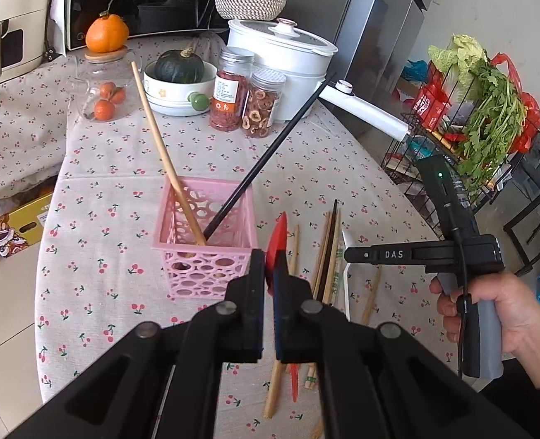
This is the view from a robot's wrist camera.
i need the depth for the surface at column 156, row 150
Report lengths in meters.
0.362 meters
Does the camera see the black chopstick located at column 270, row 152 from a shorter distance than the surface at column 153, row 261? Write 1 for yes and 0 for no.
1
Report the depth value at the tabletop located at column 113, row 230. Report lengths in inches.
10.3 inches
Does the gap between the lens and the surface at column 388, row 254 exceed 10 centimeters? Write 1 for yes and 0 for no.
1
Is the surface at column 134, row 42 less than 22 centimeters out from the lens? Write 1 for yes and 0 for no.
0
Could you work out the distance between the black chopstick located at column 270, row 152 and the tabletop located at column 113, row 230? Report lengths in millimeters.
206 millimeters
